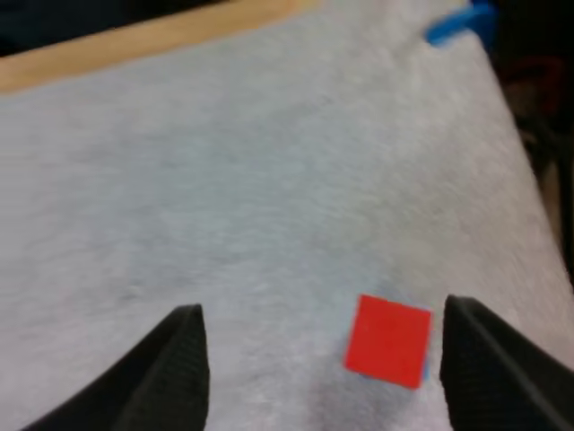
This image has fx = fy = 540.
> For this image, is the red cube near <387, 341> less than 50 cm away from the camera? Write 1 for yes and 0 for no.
1
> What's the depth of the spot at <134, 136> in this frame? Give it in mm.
Around 429 mm.
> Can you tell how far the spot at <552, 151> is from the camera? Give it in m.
I'd say 0.821 m.
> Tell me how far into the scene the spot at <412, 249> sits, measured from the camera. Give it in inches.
About 14.7 in from the camera.
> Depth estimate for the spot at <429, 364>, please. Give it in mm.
Roughly 348 mm.
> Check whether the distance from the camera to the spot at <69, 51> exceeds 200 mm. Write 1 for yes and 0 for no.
1
